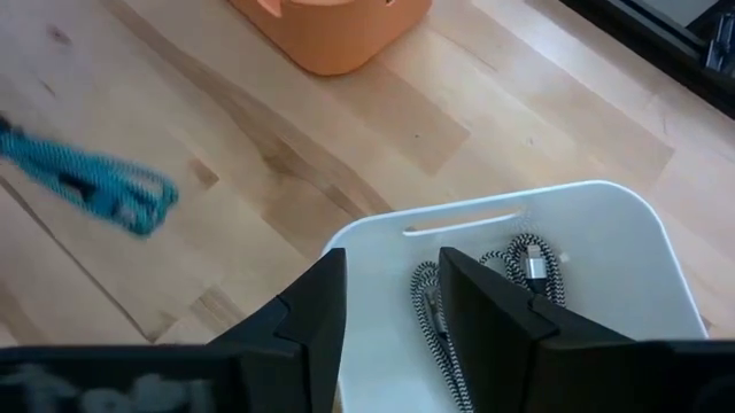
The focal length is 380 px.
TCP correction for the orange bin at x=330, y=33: 30 mm to the left / 71 mm up
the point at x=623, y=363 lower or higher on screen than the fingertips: lower
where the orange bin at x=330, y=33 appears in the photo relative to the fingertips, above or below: above
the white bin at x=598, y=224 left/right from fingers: 93 mm to the right
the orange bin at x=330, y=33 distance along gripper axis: 121 mm
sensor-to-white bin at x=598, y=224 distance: 166 mm
